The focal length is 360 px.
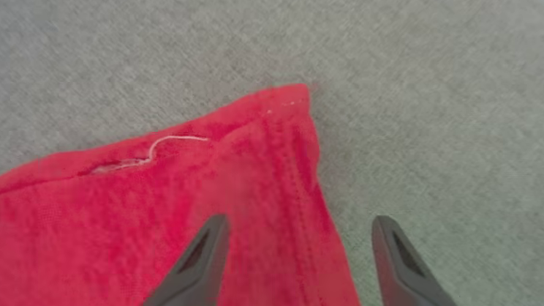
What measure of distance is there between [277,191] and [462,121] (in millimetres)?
77

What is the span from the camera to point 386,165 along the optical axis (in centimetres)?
13.2

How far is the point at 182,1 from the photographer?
14.3 centimetres

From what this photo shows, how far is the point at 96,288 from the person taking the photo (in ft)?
0.404

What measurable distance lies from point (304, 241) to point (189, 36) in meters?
0.087

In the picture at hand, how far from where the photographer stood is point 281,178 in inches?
5.12

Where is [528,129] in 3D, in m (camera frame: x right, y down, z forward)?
(0.103, -0.009, 0.140)

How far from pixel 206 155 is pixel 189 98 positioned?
0.022 metres

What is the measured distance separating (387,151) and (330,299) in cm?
5.7

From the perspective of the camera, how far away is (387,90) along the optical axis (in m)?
0.139

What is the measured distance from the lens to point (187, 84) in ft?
0.444

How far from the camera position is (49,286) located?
0.406 feet

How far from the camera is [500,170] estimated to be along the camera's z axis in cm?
13.5

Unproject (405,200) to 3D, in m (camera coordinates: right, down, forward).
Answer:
(0.048, 0.018, 0.130)

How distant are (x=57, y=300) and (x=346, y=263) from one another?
0.098 m

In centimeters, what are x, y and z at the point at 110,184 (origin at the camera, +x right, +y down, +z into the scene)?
(-5.5, 1.1, 12.8)

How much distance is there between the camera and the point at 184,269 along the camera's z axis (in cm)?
8.3
